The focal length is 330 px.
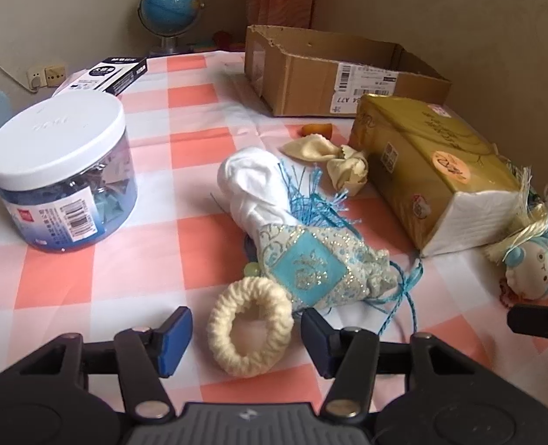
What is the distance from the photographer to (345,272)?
160mm

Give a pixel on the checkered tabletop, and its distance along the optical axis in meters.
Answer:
[199,89], 0.357 meters

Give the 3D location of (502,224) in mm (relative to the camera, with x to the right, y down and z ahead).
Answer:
(180, 0, 210)

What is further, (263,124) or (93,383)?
(263,124)

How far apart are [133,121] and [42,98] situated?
115.3 centimetres

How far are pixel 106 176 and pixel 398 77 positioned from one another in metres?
0.301

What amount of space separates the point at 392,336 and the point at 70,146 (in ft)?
0.677

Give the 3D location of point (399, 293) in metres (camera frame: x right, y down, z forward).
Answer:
(0.077, 0.043, 0.186)

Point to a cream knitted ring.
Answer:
[248, 326]

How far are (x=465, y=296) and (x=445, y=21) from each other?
456 millimetres

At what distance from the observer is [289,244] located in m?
0.160

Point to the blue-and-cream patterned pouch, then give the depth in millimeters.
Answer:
(320, 269), 159 millimeters

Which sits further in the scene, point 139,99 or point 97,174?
point 139,99

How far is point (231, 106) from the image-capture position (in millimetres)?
332

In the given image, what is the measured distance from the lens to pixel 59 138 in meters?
0.151

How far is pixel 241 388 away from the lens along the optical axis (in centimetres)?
13.9

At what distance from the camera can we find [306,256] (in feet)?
0.523

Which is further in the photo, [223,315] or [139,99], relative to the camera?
[139,99]

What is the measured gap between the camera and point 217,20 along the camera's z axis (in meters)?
1.068

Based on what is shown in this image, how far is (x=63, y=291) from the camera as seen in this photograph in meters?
0.160
